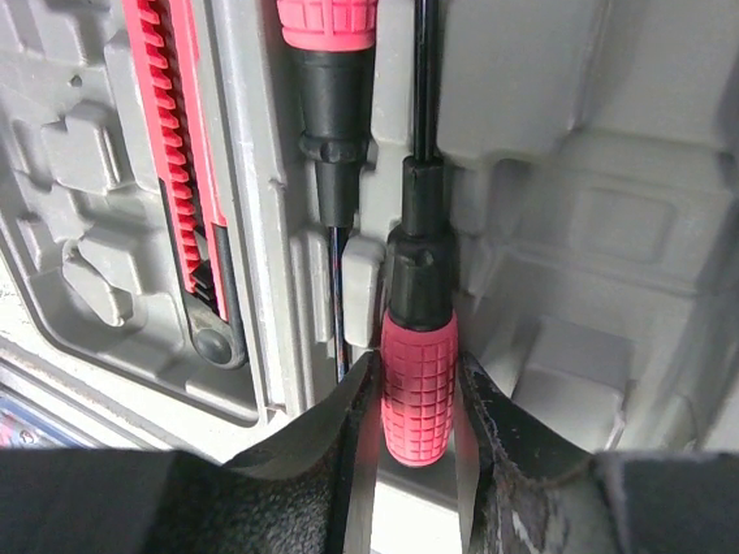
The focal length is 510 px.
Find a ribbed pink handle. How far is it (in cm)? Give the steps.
Pixel: (328, 16)
Edge pixels: (280, 16), (375, 16)
Size in pixels = 375 - 280 = 95 px
Real size ≈ 1.9 cm
Depth = focal length · real size / size in pixels = 510 · 1.9 / 95 = 10.2 cm
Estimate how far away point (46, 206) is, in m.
0.185
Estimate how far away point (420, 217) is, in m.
0.116
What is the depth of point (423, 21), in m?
0.095
